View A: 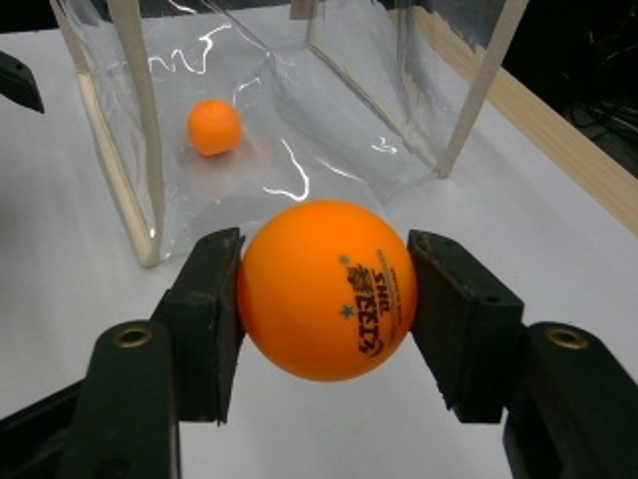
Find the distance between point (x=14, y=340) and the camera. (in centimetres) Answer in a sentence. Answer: Along the camera's viewing axis, point (x=14, y=340) is 21.5 cm out.
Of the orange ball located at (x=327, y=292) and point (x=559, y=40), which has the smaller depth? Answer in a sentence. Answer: Of the orange ball located at (x=327, y=292) and point (x=559, y=40), the camera is closer to the orange ball located at (x=327, y=292).
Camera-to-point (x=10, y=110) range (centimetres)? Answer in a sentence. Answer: From where the picture was taken, point (x=10, y=110) is about 31.1 cm away.
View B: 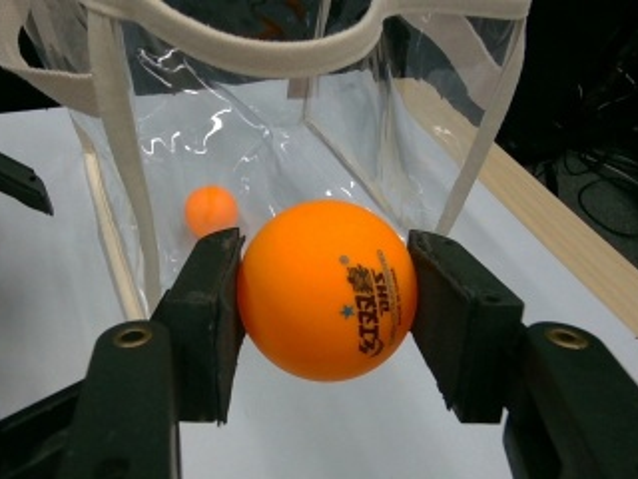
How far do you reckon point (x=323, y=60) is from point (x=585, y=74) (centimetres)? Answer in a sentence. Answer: A straight line from point (x=323, y=60) to point (x=585, y=74) would be 159.5 cm long.
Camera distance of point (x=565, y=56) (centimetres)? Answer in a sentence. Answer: Point (x=565, y=56) appears at a camera distance of 131.2 cm.
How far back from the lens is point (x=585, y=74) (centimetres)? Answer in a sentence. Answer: Along the camera's viewing axis, point (x=585, y=74) is 141.1 cm out.
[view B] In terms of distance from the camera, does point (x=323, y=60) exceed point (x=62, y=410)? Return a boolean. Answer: True
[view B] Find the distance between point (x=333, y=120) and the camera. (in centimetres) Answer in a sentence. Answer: From where the picture was taken, point (x=333, y=120) is about 46.3 cm away.
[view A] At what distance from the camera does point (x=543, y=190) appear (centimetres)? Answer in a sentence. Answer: Point (x=543, y=190) has a depth from the camera of 36.0 cm.
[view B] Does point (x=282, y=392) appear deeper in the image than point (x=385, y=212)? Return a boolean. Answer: False
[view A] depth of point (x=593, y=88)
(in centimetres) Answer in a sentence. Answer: The range from the camera to point (x=593, y=88) is 158.3 cm.
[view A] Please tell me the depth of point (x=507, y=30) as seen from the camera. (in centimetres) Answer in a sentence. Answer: Measured from the camera, point (x=507, y=30) is 23.9 cm away.
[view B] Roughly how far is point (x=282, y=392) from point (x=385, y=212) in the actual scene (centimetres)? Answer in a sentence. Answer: From point (x=282, y=392) to point (x=385, y=212) it is 18.9 cm.
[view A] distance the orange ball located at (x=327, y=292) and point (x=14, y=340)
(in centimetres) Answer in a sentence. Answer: Taking depth into account, the orange ball located at (x=327, y=292) and point (x=14, y=340) are 22.2 cm apart.
